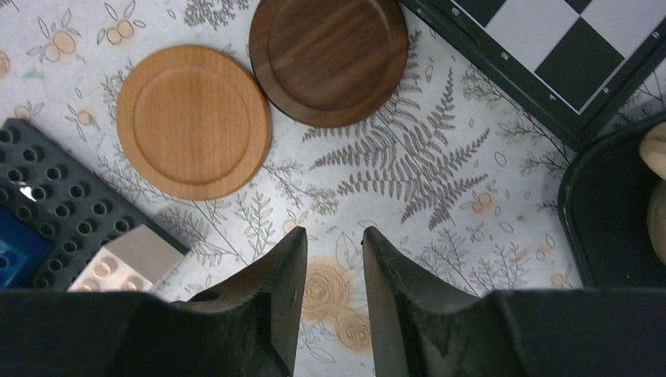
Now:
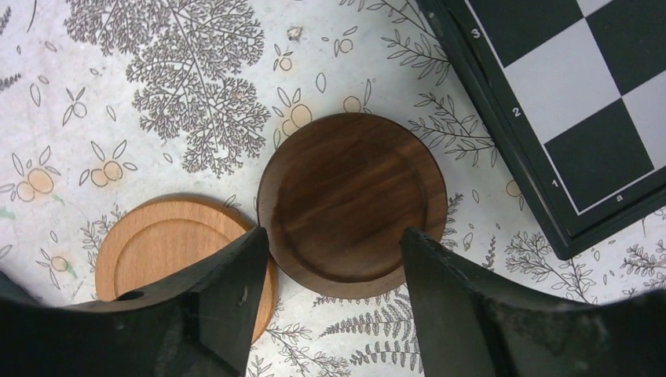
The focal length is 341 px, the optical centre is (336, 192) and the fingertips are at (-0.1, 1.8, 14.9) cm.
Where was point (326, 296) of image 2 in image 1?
[312, 129]
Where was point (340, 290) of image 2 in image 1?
[323, 118]
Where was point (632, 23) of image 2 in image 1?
out of view
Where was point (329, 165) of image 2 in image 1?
[306, 6]
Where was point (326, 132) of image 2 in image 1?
out of view
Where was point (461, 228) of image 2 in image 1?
[422, 61]
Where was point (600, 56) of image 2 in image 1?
out of view
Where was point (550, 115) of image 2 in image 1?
out of view
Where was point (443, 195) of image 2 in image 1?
[403, 28]
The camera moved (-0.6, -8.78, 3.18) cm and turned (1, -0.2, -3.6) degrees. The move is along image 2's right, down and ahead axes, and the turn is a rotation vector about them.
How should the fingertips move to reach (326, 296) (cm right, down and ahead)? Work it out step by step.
Match in image 1: (312, 129)
Lens distortion: small
With the camera's turn undone = (312, 129) rotated by (-1, 0.2, 3.6) degrees = (317, 134)
Parallax in y = 134 − 296 = -162 px
Pixels from centre = 134 − 192 = -58 px
Depth = (focal length × move down − pixels from centre × move ahead) ÷ parallax = (341 × (-8.78) − (-58) × 3.18) ÷ (-162) = (-2993.98 − (-184.44)) ÷ (-162) = -2809.54 ÷ (-162) = 17.3 cm
Right of the camera = (x − centre x) × depth ÷ focal length = (326 − 336) × 17.3 ÷ 341 = -0.5 cm
Down from the camera = (y − centre y) × depth ÷ focal length = (296 − 192) × 17.3 ÷ 341 = 5.3 cm
Offset = (right, down, depth) − fingertips = (-0.5, 5.3, 17.3) − (-0.1, 1.8, 14.9) = (-0.4, 3.5, 2.4) cm
Is that point where the fingertips would close? no
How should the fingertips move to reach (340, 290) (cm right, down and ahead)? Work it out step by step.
Match in image 1: (323, 118)
Lens distortion: small
With the camera's turn undone = (323, 118) rotated by (-1, 0.2, 3.6) degrees = (329, 124)
Parallax in y = 124 − 290 = -166 px
Pixels from centre = 124 − 192 = -68 px
Depth = (focal length × move down − pixels from centre × move ahead) ÷ parallax = (341 × (-8.78) − (-68) × 3.18) ÷ (-166) = (-2993.98 − (-216.24)) ÷ (-166) = -2777.74 ÷ (-166) = 16.7 cm
Right of the camera = (x − centre x) × depth ÷ focal length = (340 − 336) × 16.7 ÷ 341 = 0.2 cm
Down from the camera = (y − centre y) × depth ÷ focal length = (290 − 192) × 16.7 ÷ 341 = 4.8 cm
Offset = (right, down, depth) − fingertips = (0.2, 4.8, 16.7) − (-0.1, 1.8, 14.9) = (0.3, 3.0, 1.8) cm
Is that point where the fingertips would close? no
